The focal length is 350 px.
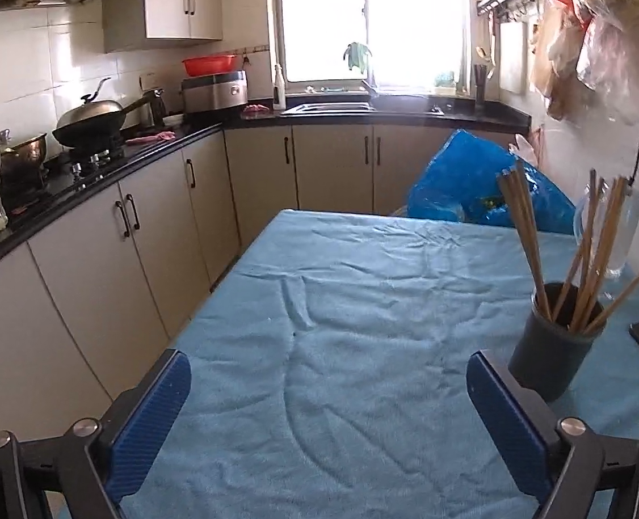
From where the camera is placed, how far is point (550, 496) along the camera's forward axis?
4.4 cm

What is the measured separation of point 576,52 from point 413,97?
2.726 feet

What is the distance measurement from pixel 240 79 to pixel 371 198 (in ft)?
2.87

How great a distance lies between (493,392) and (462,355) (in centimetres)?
29.3

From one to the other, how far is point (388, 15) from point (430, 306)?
1946 millimetres

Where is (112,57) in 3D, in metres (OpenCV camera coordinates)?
(-1.074, -1.032, 1.336)

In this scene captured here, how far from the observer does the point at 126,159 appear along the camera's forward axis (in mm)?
1058

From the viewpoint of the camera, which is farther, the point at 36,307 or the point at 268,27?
the point at 268,27

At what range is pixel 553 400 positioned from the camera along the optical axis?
0.28 metres

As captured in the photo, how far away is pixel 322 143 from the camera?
1.52m

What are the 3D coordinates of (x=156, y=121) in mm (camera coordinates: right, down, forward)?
(-865, -724, 1593)

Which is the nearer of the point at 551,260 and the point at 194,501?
the point at 194,501

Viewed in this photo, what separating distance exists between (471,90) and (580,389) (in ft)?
6.06

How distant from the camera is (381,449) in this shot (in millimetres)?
267

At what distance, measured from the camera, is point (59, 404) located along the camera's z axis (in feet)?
2.40

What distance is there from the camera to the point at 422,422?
286 millimetres

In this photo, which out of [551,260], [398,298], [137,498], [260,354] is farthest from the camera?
[551,260]

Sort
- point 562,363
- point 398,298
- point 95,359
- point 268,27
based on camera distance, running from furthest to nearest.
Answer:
point 268,27 → point 95,359 → point 398,298 → point 562,363

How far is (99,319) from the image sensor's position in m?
0.92

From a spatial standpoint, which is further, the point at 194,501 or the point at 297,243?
the point at 297,243

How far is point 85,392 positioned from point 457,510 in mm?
1070

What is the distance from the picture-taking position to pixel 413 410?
30.0 cm

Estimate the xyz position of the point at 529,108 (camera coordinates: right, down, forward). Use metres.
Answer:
(0.919, -0.666, 1.227)
